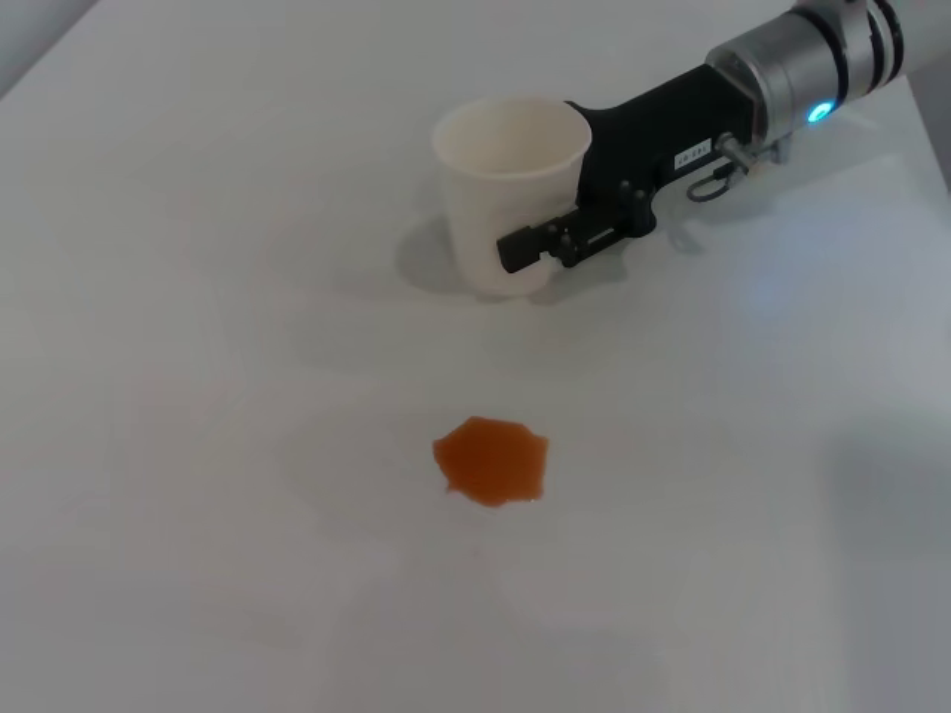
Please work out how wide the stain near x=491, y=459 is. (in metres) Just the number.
0.048
